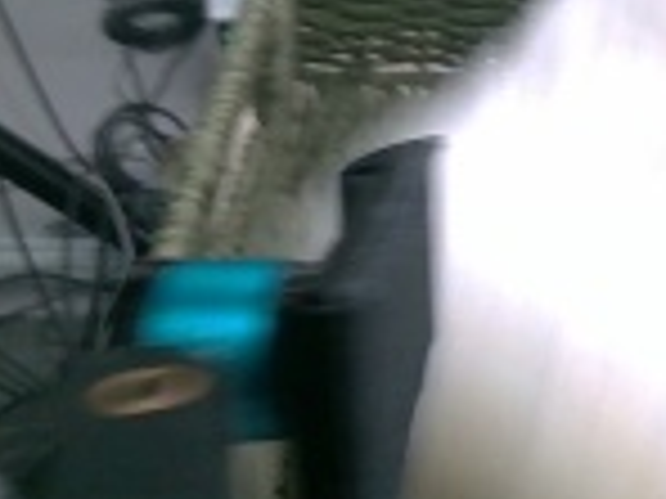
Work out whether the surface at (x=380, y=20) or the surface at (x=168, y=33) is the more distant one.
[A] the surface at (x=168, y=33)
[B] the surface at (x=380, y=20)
[A]
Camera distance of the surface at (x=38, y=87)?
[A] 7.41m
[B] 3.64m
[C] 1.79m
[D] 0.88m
[C]
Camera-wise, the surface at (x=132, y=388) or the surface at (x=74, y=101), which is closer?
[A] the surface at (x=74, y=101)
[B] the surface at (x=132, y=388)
[B]
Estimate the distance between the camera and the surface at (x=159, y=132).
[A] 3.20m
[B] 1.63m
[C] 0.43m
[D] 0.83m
[B]
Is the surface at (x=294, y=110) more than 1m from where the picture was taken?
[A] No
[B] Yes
[A]
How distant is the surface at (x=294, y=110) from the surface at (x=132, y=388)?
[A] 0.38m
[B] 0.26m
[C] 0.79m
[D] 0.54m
[A]
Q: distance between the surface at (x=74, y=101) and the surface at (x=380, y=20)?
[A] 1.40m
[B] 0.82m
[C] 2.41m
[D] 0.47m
[A]
